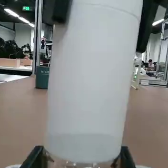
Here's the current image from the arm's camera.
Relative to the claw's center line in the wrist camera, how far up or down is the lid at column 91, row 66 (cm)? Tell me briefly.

That's 7.2 cm up, gripper frame.

